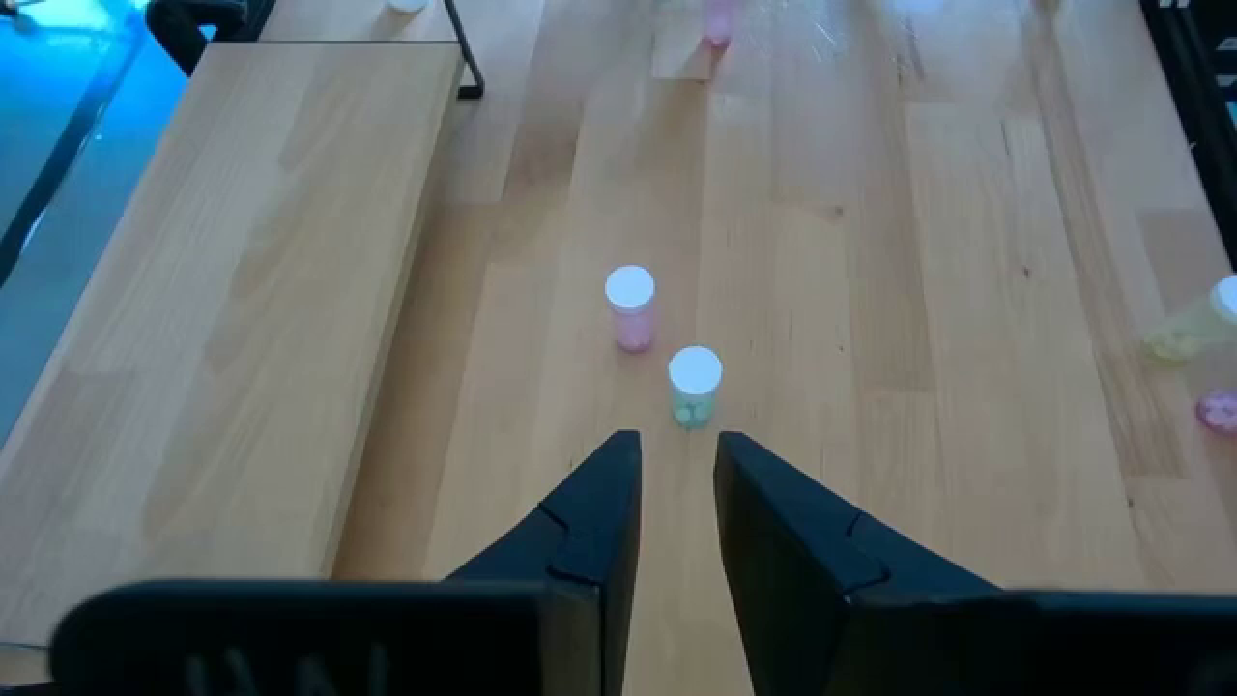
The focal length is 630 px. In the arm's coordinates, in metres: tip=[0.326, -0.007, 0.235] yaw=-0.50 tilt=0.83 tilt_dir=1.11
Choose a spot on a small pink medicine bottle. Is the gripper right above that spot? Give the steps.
Small pink medicine bottle: at (629, 283)
Where the gripper would land: (669, 606)
Gap right in the picture ≈ -0.017 m
Gap up in the picture ≈ 0.156 m
Picture right, in the arm's axes = (cos(yaw), sin(yaw)) = (cos(-0.50), sin(-0.50)) = (0.878, -0.479)
Picture up, in the arm's axes = (-sin(yaw), cos(yaw)) = (0.479, 0.878)
Move = gap right × picture right + gap up × picture up = -0.017 × (0.878, -0.479) + 0.156 × (0.479, 0.878) = (0.060, 0.145) m
Target = tip + move = (0.326, -0.007) + (0.060, 0.145) = (0.386, 0.138) m
Distance to move = √(0.060² + 0.145²) = 0.157 m
Lined up (within 0.02 m)? 0.157 ≥ 0.02, so no
